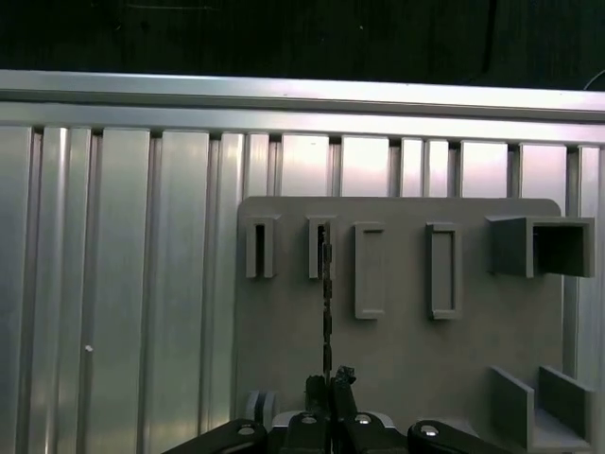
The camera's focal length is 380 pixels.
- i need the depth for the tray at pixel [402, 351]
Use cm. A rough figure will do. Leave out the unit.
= 24
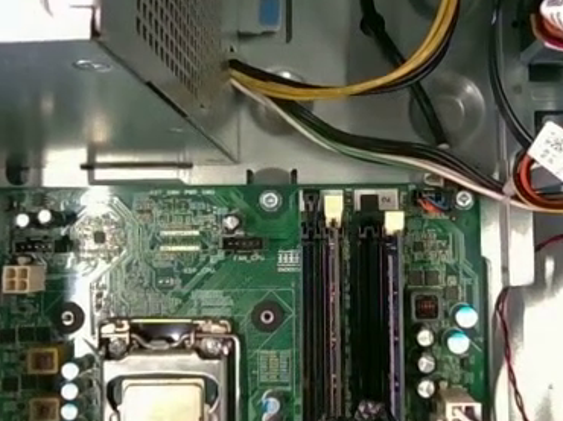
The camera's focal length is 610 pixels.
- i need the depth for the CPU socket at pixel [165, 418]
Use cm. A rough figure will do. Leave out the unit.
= 22
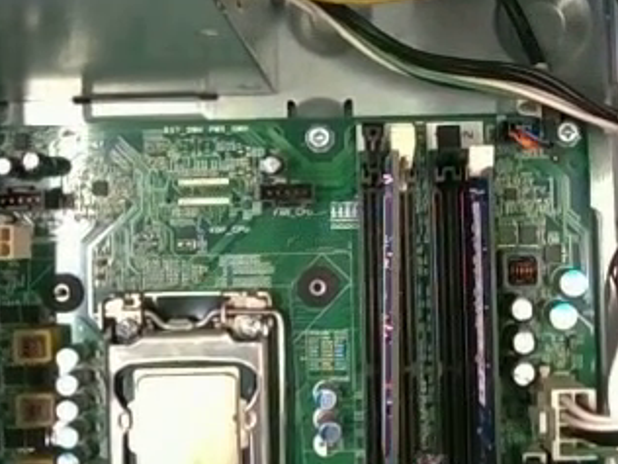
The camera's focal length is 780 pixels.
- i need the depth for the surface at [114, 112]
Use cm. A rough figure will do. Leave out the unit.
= 24
